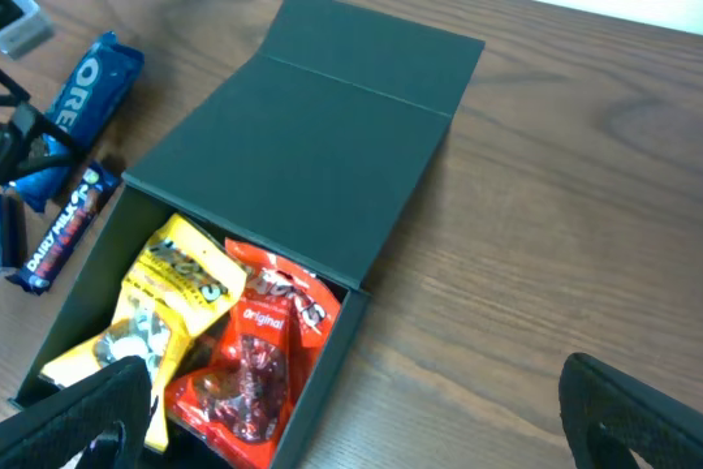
Prompt: Alignment to the small blue packet at (99, 84), two components please: lateral and vertical.
Response: 9.4 in left, then 1.3 in up.

Prompt: How far does the camera sit from the small blue packet at (99, 84)?
Response: 15.7 in.

Prompt: how far is the blue chocolate bar at (35, 275) away from the gripper tips
Response: 16.6 in.

